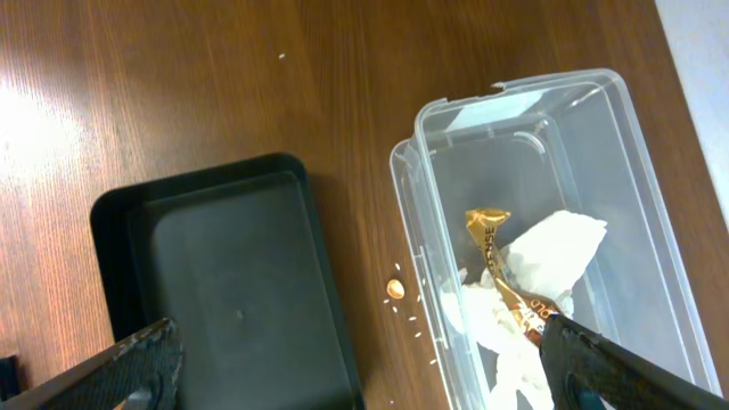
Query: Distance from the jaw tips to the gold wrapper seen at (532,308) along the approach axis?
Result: About 19.1 cm, forward only.
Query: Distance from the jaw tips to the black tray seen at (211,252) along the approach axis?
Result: About 22.7 cm, forward only.
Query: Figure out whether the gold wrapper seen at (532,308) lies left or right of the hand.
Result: Should be right.
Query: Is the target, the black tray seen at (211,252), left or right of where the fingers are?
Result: I'm going with left.
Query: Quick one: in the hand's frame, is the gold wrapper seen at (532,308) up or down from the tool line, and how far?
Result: Shift 16.0 cm down.
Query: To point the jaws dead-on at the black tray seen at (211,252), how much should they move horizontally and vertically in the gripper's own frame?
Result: Move the gripper 14.8 cm left and 12.3 cm down.
